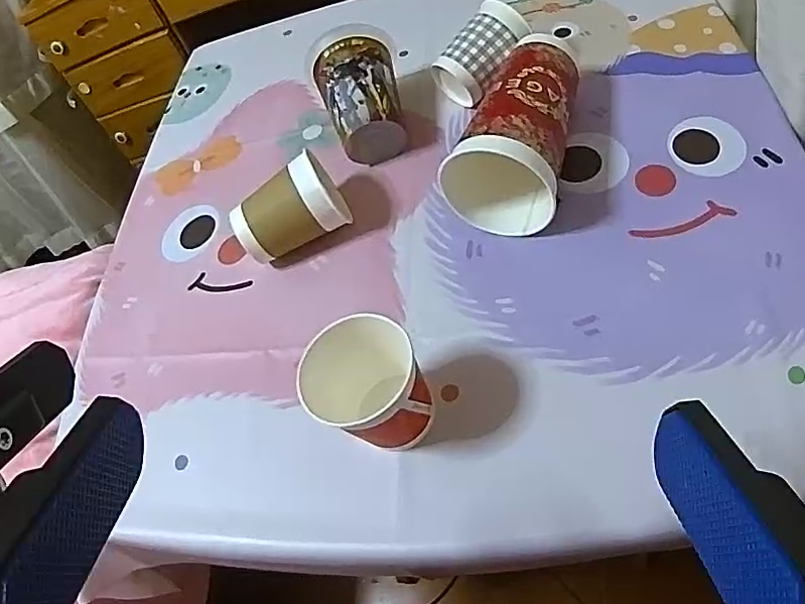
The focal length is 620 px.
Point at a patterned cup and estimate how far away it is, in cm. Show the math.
Position in the image: (499, 177)
Endpoints: (469, 125), (566, 142)
Apparent span = √((566 - 469)² + (142 - 125)²) = 98 px
Actual span ≈ 7.9 cm
Distance from the camera = focal length · actual span / apparent span = 620 · 7.9 / 98 = 50.0 cm
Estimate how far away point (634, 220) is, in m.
0.477
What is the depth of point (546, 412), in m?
0.407
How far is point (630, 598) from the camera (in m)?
0.834
